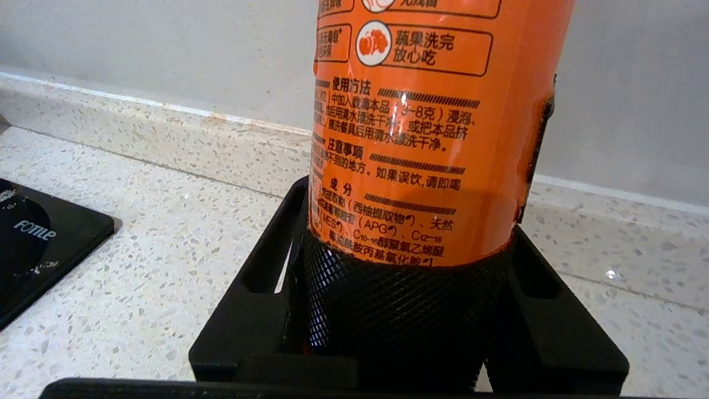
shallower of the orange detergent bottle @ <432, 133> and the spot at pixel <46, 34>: the orange detergent bottle @ <432, 133>
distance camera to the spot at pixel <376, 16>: 6.4 cm
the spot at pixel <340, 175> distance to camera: 7.5 cm
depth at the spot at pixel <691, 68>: 12.7 cm
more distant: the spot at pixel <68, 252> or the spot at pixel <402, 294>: the spot at pixel <68, 252>
